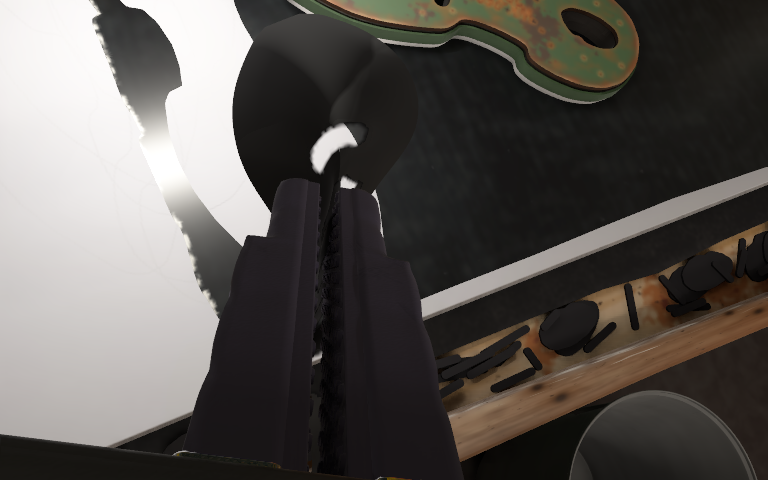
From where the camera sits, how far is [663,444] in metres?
1.177

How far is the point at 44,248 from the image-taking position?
34.9cm

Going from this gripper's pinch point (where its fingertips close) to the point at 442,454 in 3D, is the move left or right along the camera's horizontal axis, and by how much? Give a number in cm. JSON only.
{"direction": "right", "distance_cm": 2.6}

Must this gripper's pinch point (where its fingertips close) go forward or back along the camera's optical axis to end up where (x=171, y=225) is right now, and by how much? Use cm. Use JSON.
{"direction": "forward", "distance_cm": 16.0}

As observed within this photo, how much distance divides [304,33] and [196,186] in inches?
6.58

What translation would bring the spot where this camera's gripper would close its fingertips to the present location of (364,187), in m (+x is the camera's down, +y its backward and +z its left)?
(-0.011, -0.018, -0.012)

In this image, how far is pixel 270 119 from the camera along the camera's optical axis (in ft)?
0.719

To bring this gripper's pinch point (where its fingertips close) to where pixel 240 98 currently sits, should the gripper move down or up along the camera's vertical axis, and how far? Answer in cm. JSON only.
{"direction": "up", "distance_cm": 3.9}

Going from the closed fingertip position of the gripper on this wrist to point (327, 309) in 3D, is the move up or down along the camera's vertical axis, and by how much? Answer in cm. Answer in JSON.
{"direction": "down", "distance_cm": 2.0}

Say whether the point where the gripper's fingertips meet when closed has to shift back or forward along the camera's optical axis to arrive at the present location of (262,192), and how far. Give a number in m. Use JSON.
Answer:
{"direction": "forward", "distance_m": 0.021}

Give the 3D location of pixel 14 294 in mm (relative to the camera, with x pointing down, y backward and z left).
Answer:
(25, -340, 171)

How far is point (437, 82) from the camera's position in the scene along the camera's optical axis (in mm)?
431

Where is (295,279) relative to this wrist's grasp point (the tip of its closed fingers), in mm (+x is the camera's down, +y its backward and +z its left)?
(12, 65, 0)

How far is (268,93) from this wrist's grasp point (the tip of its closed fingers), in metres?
0.046

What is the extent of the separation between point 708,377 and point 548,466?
2.139ft

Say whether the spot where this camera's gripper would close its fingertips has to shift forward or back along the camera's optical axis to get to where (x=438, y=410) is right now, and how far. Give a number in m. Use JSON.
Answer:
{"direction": "back", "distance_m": 0.095}

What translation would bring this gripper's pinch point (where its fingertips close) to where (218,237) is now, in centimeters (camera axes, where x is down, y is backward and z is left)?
(0.3, -16.3, 6.6)

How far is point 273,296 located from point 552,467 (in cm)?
98.1

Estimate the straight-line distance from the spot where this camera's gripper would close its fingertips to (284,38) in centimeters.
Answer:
6.6

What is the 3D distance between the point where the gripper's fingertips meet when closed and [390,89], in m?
0.045
